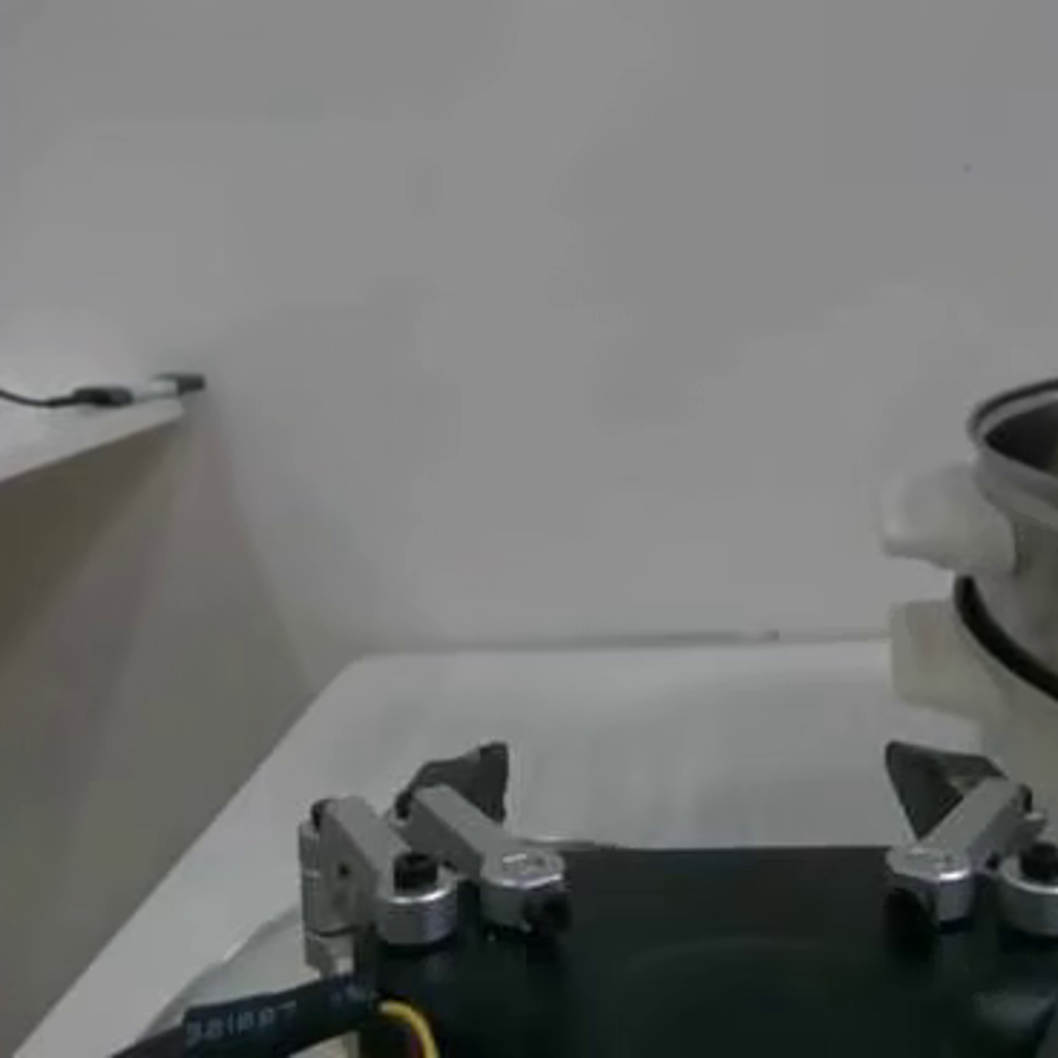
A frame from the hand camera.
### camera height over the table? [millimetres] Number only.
319

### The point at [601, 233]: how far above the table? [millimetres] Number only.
292

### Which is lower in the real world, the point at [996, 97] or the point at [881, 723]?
point at [881, 723]

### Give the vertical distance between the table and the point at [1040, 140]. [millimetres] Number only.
331

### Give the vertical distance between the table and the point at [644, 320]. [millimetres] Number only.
235

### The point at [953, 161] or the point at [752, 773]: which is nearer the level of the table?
point at [752, 773]

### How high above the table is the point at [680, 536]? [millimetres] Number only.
80

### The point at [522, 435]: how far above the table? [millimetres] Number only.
159

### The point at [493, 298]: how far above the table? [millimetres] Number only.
255

